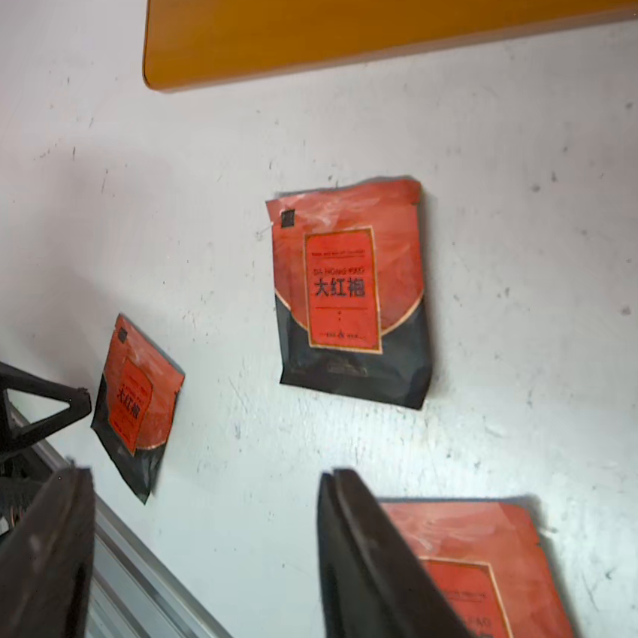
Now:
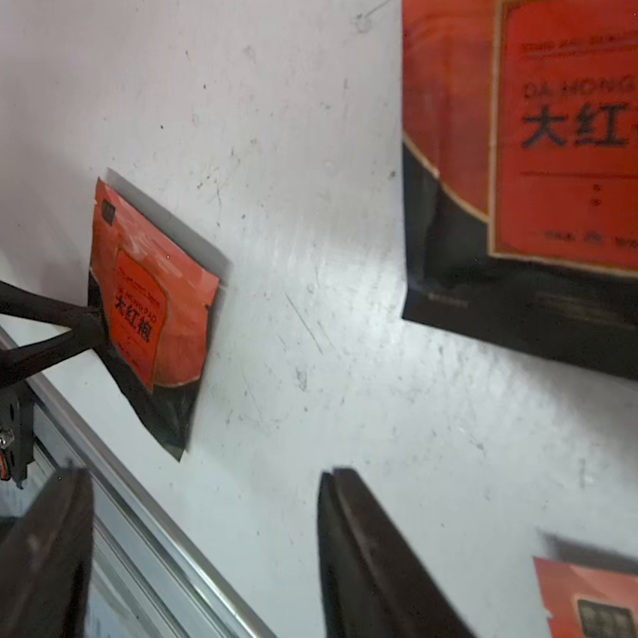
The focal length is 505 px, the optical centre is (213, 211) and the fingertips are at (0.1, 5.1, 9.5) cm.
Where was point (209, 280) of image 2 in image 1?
[178, 375]
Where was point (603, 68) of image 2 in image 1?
[336, 264]
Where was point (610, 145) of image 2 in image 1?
[341, 295]
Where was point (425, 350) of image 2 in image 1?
[292, 401]
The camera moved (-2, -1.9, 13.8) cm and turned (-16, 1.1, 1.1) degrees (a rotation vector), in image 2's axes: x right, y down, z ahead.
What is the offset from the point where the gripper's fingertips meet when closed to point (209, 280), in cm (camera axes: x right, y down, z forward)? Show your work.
In image 1: (178, 375)
Lens distortion: small, but non-square pixels can throw off triangulation
Depth ≈ 18.3 cm
Right of the camera ≈ -0.2 cm
Down from the camera ≈ 2.3 cm
Offset = (right, down, depth) − fingertips = (-0.2, 2.3, 18.3) − (0.1, 5.1, 9.5) = (-0.3, -2.8, 8.8) cm
Would the fingertips close on that exact spot? no
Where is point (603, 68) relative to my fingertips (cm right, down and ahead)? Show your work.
In image 1: (336, 264)
Lens distortion: small
Without the rotation = (336, 264) rotated by (16, -1.1, -1.1) degrees = (327, 120)
Disparity in x = 327 − 603 = -276 px
Pixels from centre = 327 − 213 = 114 px
Depth = (focal length × move right − pixels from centre × move ahead) ÷ disparity = (505 × (-2) − 114 × 13.8) ÷ (-276) = (-1010 − 1573.2) ÷ (-276) = -2583.2 ÷ (-276) = 9.4 cm
Right of the camera = (x − centre x) × depth ÷ focal length = (603 − 213) × 9.4 ÷ 505 = 7.3 cm
Down from the camera = (y − centre y) × depth ÷ focal length = (68 − 211) × 9.4 ÷ 505 = -2.7 cm
Offset = (right, down, depth) − fingertips = (7.3, -2.7, 9.4) − (0.1, 5.1, 9.5) = (7.2, -7.8, -0.1) cm
Would the fingertips close on that exact spot? no
